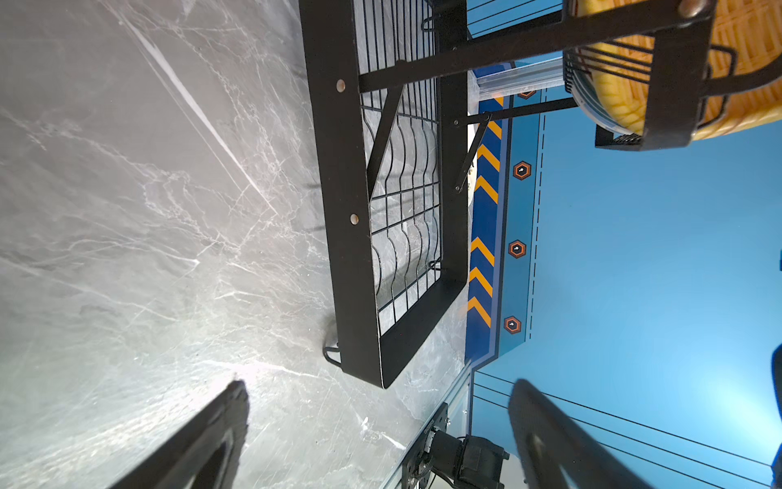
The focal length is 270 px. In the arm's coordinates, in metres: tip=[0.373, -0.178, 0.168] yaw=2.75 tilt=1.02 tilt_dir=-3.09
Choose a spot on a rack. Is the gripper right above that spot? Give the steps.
Rack: at (389, 111)
Spot straight below the gripper: (180, 311)
Gap right in the picture ≈ 0.100 m
Gap up in the picture ≈ 0.127 m
Picture right, in the arm's axes = (cos(yaw), sin(yaw)) = (cos(2.75), sin(2.75)) = (-0.924, 0.382)
Picture up, in the arm's axes = (-sin(yaw), cos(yaw)) = (-0.382, -0.924)
Move = gap right * picture right + gap up * picture up = 0.100 * (-0.924, 0.382) + 0.127 * (-0.382, -0.924) = (-0.141, -0.079) m
Goal = tip + move = (0.373, -0.178) + (-0.141, -0.079) = (0.232, -0.257) m
Distance to move = sqrt((-0.141)^2 + (-0.079)^2) = 0.162 m
Lined up (within 0.02 m)? 0.162 >= 0.02, so no
